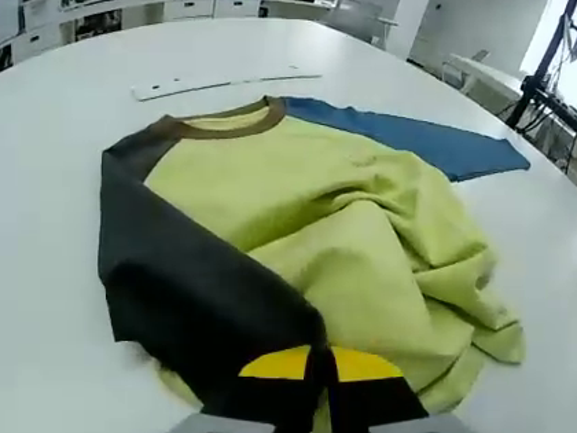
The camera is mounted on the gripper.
Q: how far between the garment at x=318, y=227 and the thin pale strip at x=224, y=83
[millimetres]
A: 284
Q: From the camera, how far is the thin pale strip at x=224, y=83? [millimetres]
A: 359
Q: What's the range from the camera to the garment at x=318, y=227? [millimetres]
A: 175
Q: Say the depth of the surface at x=182, y=410. [millimetres]
A: 110
Q: Checking: how far is the surface at x=124, y=358 from my camera right now? [millimetres]
A: 121
Q: is the surface at x=465, y=228 more distant from the lens than the surface at x=193, y=37
Answer yes or no.
A: no
